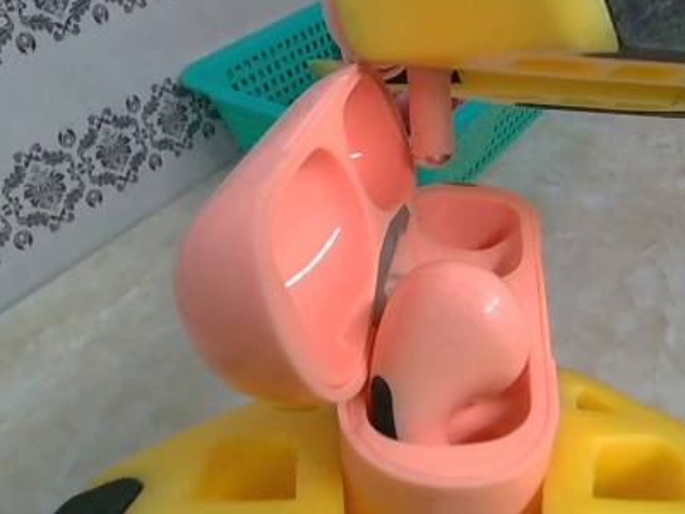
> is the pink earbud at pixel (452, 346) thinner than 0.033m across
Yes
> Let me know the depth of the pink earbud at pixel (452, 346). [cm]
6cm
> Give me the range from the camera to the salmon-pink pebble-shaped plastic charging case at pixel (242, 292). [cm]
5cm
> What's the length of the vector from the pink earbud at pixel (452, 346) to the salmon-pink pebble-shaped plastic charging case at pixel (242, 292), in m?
0.02m
